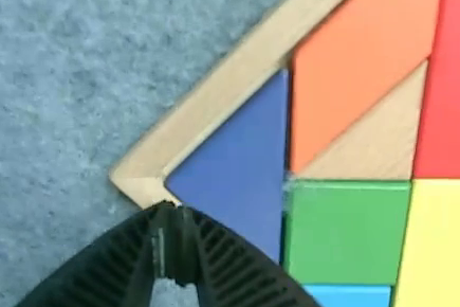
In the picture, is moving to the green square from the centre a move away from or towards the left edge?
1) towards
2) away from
2)
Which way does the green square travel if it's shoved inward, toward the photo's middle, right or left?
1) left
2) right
1)
